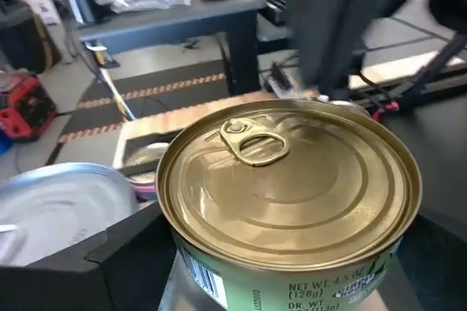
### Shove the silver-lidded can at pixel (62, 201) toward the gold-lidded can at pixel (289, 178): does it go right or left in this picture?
Right

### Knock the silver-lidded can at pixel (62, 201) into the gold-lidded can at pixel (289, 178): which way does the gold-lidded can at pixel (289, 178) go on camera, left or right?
Right

